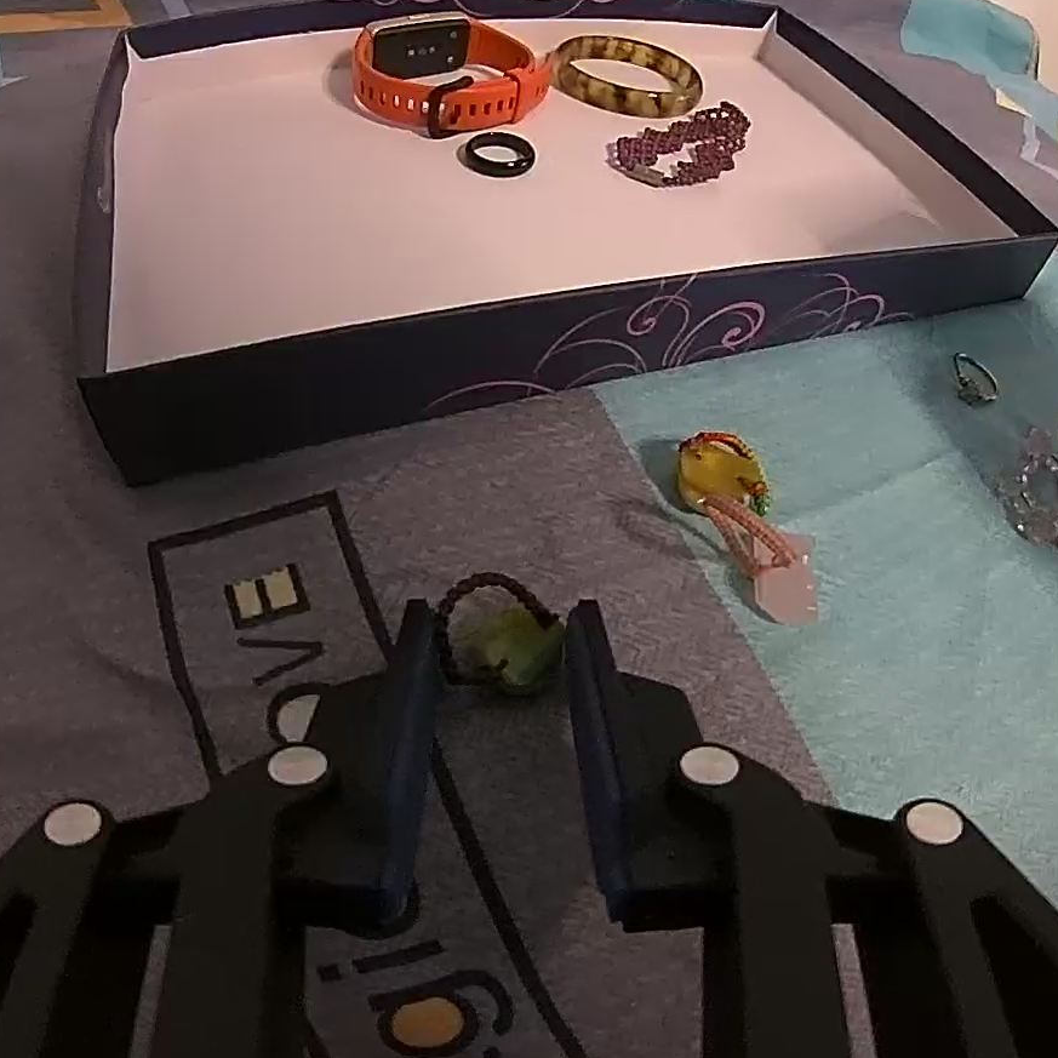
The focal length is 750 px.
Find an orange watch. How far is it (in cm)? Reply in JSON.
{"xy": [400, 52], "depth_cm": 24.8}
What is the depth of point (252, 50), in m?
0.242
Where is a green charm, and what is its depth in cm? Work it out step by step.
Pixel: (514, 648)
Opposite edges: (497, 688), (527, 610)
Size in pixels = √((527 - 497)² + (688 - 610)²) = 84 px
Actual size ≈ 1.5 cm
Distance = focal length × actual size / size in pixels = 750 × 1.5 / 84 = 13.4 cm
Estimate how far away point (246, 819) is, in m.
0.069
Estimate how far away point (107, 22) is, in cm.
28.2
